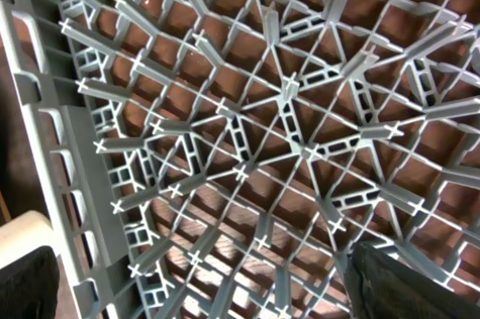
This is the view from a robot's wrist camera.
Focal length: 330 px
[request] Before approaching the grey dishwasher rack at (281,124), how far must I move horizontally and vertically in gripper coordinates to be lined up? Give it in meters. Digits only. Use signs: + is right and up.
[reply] [+0.078, -0.034]
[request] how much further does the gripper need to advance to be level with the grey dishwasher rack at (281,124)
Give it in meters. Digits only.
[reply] 0.223
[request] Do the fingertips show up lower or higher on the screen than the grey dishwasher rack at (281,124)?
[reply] lower
